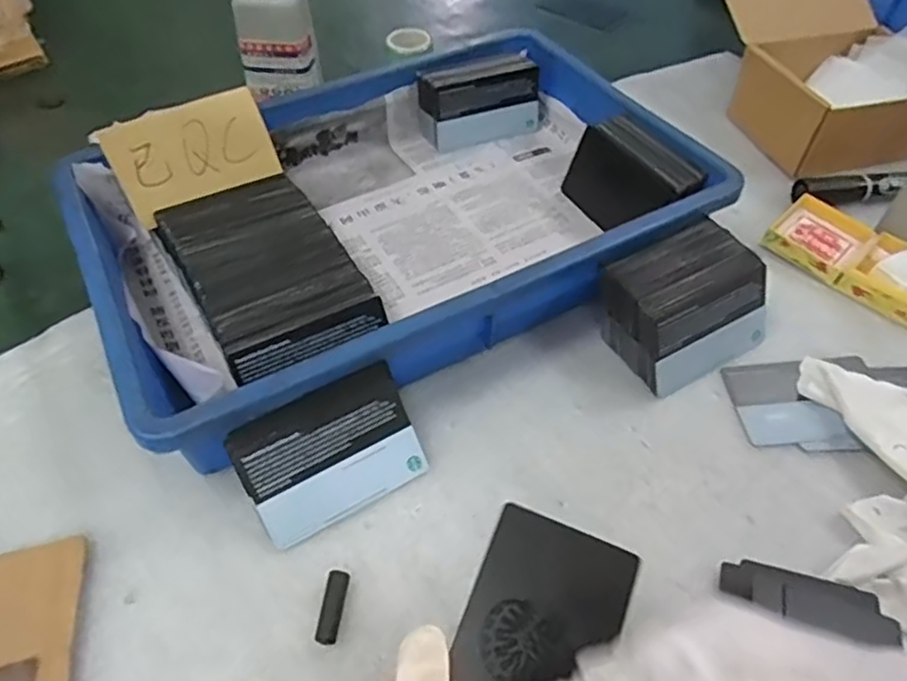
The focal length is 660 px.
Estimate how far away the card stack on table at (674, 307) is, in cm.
39.3
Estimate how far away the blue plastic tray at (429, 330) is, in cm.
43.6
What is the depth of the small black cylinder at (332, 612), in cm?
30.0
